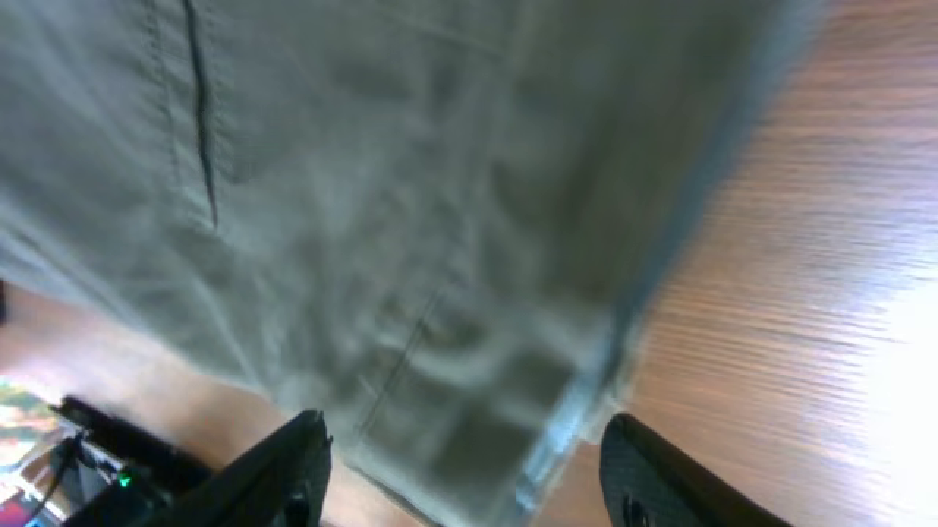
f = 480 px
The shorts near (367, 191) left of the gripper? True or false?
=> True
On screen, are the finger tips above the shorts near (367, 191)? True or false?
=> False.
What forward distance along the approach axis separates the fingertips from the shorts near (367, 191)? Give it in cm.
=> Approx. 6.1 centimeters.
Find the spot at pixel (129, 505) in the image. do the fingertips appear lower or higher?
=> Higher.
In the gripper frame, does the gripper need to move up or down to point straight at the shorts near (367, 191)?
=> Up.
